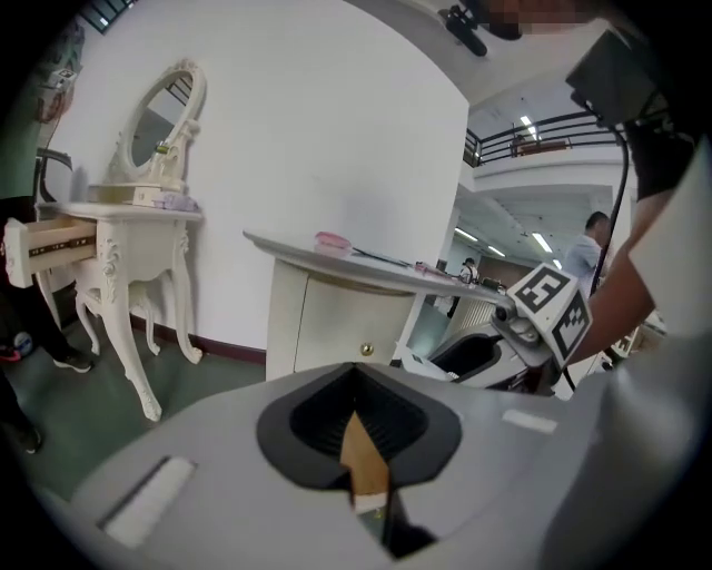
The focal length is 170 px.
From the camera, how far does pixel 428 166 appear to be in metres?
0.733

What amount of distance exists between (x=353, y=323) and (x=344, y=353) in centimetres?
6.8

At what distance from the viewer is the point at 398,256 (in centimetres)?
83.9

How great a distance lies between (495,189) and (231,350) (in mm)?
3779

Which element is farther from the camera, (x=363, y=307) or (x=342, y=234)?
(x=342, y=234)

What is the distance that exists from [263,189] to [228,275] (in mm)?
423

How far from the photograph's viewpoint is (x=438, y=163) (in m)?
0.738

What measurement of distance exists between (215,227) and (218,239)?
0.190 feet

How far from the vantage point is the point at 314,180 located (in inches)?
25.55

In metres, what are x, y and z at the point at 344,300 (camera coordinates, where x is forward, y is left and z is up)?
(0.292, 0.020, -0.027)

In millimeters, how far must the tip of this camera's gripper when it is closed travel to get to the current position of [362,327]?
202

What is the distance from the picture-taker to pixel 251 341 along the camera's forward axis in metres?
0.811

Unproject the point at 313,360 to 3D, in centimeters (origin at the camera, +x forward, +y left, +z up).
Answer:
(32.4, 8.8, -15.6)

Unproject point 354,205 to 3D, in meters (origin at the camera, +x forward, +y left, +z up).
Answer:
(0.719, 0.006, 0.361)

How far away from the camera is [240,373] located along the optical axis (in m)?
0.733

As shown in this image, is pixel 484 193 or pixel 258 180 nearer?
pixel 258 180

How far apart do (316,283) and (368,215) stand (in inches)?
22.56

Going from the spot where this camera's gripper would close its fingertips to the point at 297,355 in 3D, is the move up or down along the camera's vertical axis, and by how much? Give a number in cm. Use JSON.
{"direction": "down", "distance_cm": 9.9}

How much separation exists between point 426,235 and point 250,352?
115.8 cm

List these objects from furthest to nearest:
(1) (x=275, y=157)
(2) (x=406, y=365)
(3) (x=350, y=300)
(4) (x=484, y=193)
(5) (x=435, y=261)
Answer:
(4) (x=484, y=193) > (5) (x=435, y=261) > (1) (x=275, y=157) > (3) (x=350, y=300) > (2) (x=406, y=365)

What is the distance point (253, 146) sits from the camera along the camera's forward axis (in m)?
0.536

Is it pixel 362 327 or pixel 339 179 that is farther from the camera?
pixel 339 179

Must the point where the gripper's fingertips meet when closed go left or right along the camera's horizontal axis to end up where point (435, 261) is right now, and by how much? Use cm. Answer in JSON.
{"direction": "right", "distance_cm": 44.7}

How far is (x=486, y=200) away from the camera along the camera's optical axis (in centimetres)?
258.2

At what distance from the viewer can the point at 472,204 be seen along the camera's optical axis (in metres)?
2.957

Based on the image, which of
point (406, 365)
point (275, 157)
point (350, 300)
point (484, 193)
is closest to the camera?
point (406, 365)

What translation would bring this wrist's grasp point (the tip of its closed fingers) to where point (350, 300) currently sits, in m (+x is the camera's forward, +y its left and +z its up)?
(0.183, 0.016, 0.026)
